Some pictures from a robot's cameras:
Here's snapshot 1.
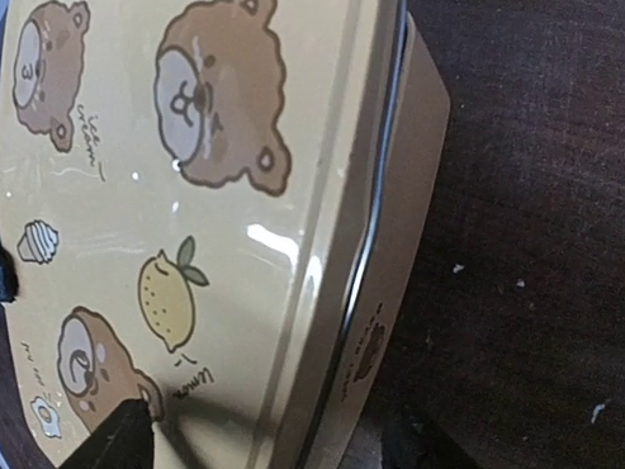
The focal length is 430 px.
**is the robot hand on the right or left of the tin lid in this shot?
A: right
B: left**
A

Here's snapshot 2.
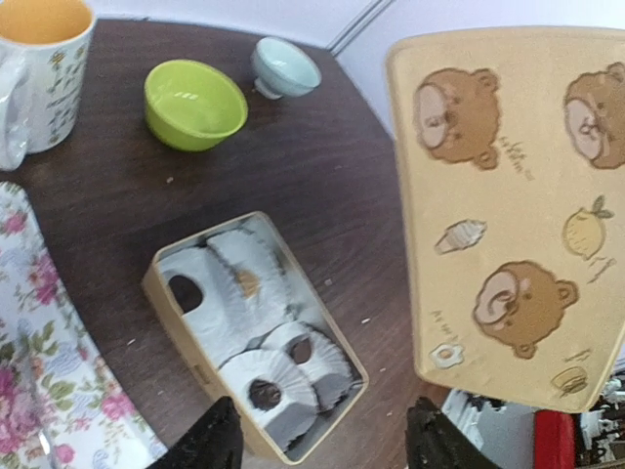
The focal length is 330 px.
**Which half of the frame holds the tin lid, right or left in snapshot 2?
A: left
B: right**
B

